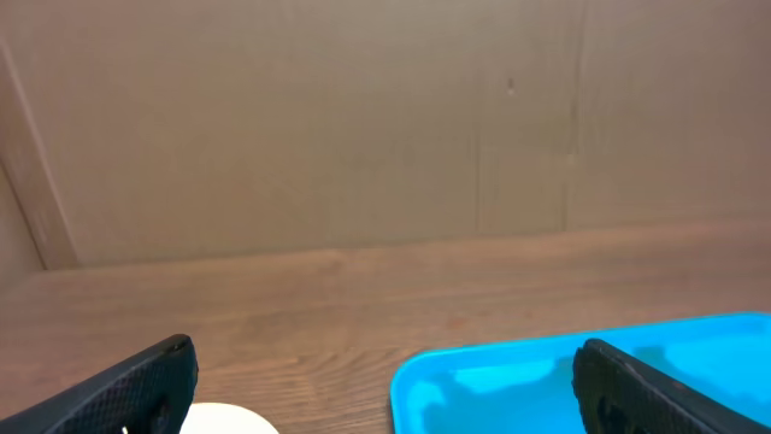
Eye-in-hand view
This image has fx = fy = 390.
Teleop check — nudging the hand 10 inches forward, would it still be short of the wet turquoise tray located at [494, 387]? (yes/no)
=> No.
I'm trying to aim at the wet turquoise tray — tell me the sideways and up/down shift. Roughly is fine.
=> 4 inches right, 8 inches down.
